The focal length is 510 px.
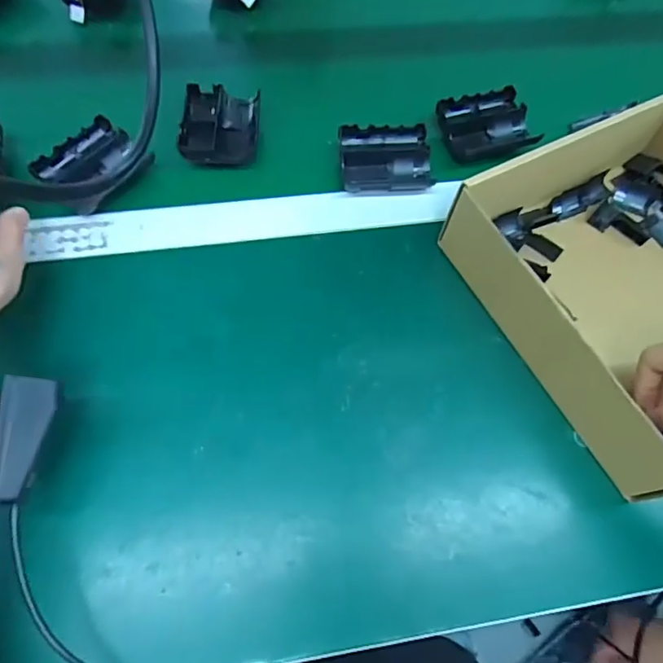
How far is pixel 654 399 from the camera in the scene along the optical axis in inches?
13.96

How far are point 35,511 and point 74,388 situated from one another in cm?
8.0

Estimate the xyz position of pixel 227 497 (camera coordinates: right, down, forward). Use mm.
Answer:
(-68, 108, 333)

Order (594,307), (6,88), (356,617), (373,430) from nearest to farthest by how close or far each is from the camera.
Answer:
(356,617) < (373,430) < (594,307) < (6,88)

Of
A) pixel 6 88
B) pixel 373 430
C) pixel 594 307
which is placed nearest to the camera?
pixel 373 430

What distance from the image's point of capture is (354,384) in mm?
371

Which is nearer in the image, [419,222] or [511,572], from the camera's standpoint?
[511,572]

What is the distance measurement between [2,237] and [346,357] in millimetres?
244

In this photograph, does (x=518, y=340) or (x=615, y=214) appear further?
(x=615, y=214)

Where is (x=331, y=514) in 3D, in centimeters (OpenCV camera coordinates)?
(0.0, 11.9, 33.4)

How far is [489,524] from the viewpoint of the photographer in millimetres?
337

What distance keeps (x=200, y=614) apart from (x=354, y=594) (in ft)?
0.305

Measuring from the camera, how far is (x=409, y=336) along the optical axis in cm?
39.0

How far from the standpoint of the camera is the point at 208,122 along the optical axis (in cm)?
44.6

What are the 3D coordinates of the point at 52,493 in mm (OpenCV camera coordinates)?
(-178, 104, 326)

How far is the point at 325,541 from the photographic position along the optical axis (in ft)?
1.071

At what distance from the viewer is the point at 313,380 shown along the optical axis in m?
0.369

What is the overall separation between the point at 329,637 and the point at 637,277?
1.190 ft

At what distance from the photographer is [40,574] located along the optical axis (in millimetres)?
307

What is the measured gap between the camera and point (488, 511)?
0.340 meters

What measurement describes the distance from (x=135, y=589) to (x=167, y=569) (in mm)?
20

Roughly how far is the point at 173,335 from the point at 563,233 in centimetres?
32.5

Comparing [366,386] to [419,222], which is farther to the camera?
[419,222]
